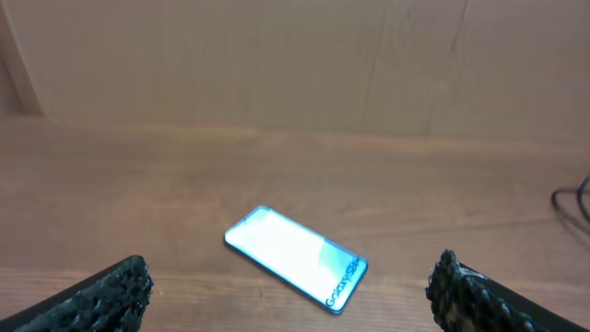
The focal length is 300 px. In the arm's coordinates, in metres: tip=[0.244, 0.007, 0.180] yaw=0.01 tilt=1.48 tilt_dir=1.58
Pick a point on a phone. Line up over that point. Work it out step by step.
Phone: at (301, 257)
Where the gripper would land: below the picture
Error right in the picture: about 0.021 m
Error up in the picture: about 0.164 m
Picture right, in the arm's axes = (cos(yaw), sin(yaw)) = (cos(0.01), sin(0.01)) = (1.000, 0.010)
Picture up, in the arm's axes = (-sin(yaw), cos(yaw)) = (-0.010, 1.000)
Move = error right * picture right + error up * picture up = 0.021 * (1.000, 0.010) + 0.164 * (-0.010, 1.000) = (0.019, 0.164) m
New position = tip + move = (0.244, 0.007) + (0.019, 0.164) = (0.263, 0.171) m
Distance to move = sqrt(0.019^2 + 0.164^2) = 0.165 m
Lined up to begin with (within 0.02 m)? 0.165 >= 0.02, so no
